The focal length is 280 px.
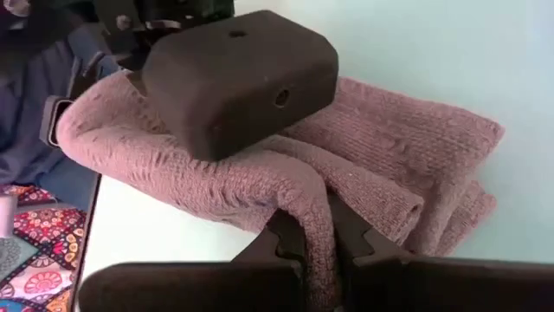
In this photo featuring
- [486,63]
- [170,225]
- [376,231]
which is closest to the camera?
[376,231]

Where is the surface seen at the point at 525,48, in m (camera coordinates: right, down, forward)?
(0.116, -0.051, 0.131)

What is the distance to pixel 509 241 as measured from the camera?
0.13m

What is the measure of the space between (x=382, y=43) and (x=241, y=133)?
12.0cm

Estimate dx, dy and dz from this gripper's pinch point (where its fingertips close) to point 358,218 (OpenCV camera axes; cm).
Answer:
(1.2, -0.1, -2.8)

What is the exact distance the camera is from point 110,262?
0.27 m

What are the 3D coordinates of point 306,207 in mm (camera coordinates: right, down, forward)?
(8, 15, 85)

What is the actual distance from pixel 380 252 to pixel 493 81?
125 millimetres

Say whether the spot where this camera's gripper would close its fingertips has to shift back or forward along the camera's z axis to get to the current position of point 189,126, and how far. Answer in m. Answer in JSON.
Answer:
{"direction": "back", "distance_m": 0.025}

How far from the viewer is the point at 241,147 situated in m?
0.09

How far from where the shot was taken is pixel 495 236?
0.13 m

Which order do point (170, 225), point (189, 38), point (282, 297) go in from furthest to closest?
point (170, 225), point (189, 38), point (282, 297)

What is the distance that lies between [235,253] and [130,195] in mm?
130

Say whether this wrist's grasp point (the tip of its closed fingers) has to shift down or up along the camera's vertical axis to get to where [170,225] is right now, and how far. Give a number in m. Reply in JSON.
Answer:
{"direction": "down", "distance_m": 0.039}

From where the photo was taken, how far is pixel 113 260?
266 mm

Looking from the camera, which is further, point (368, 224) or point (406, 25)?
point (406, 25)

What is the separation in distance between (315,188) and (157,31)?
10.9 centimetres

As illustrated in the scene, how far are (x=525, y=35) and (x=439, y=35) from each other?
36 mm

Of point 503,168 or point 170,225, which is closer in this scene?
point 503,168

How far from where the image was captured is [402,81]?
15.7 centimetres

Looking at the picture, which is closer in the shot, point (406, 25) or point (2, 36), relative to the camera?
point (2, 36)

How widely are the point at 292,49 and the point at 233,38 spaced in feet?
0.07

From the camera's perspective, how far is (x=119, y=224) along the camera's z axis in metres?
0.27

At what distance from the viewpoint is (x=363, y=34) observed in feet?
0.56

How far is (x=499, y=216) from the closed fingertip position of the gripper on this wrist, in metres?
0.09

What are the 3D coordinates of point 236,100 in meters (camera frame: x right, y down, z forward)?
(-0.013, -0.016, 0.082)

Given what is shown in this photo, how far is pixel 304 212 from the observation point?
8.4cm
